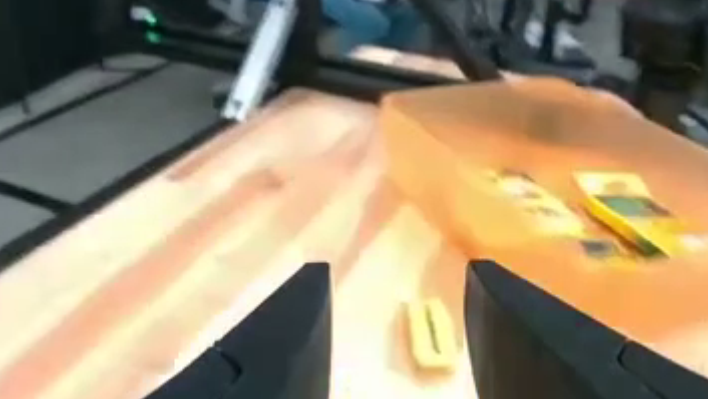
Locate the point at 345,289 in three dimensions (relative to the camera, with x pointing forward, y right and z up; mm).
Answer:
(405, -5, -55)

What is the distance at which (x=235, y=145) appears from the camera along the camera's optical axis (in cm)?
57.2

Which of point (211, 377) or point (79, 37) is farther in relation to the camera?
point (79, 37)

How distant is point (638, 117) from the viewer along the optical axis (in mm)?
580

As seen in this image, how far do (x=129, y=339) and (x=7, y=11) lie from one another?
2538 millimetres

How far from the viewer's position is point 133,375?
0.33m

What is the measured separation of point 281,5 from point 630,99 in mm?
345

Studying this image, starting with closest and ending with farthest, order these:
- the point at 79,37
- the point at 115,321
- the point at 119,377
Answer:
the point at 119,377 < the point at 115,321 < the point at 79,37

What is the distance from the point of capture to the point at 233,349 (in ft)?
0.24

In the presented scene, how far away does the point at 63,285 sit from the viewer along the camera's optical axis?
39.0cm

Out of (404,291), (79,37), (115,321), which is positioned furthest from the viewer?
(79,37)

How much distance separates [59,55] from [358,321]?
9.105 feet

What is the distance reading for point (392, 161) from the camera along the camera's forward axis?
0.52 m

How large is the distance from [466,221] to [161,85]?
2708 mm

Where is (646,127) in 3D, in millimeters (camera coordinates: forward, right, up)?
(517, 232, 58)

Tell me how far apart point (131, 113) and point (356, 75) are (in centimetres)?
212.1

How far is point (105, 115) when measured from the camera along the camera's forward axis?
256.5cm

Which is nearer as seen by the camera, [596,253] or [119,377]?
[119,377]

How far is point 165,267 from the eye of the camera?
41.3 cm

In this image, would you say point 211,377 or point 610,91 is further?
point 610,91

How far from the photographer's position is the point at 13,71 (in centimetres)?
254.4

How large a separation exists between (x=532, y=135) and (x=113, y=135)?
2.11m

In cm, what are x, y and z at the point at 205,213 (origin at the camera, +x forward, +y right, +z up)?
(47.1, -10.7, -1.0)
